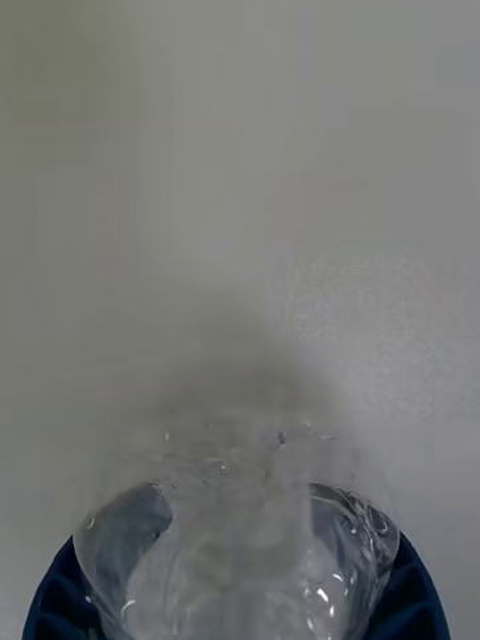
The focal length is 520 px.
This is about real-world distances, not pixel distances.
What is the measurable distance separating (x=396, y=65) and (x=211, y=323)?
3.16 inches

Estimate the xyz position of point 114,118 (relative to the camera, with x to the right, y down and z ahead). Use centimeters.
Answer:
(-3.2, -5.1, 13.3)

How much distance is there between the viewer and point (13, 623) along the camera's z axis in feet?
0.459

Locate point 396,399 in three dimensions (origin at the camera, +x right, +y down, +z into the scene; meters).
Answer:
(0.041, 0.021, 0.135)

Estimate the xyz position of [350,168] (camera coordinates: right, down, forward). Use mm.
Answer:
(28, -39, 134)

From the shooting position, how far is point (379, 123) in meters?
0.133

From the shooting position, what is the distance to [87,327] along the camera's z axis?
0.137m

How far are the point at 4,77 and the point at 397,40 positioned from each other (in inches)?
3.89

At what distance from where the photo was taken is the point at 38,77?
0.433 ft

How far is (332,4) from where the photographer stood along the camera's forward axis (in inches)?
5.16

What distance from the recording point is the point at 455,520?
13.5 cm

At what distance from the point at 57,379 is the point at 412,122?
11.4 cm

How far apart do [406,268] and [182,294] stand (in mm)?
59

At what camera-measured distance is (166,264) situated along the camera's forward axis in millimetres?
136

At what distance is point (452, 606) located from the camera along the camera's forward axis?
0.137m

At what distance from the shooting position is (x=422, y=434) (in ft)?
0.444

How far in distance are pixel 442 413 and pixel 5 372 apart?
11.6 centimetres

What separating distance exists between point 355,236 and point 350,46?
47mm
